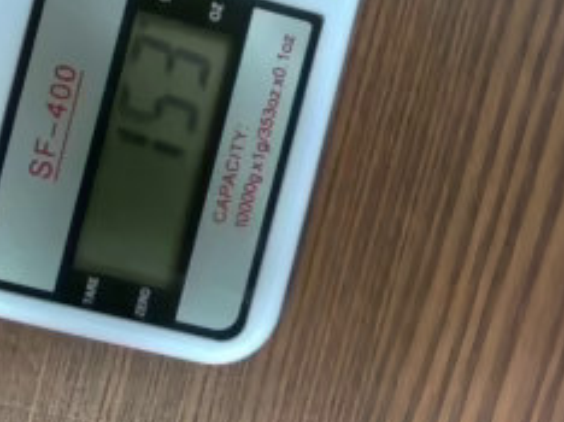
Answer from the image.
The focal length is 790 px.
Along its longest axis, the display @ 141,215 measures 51 millimeters.
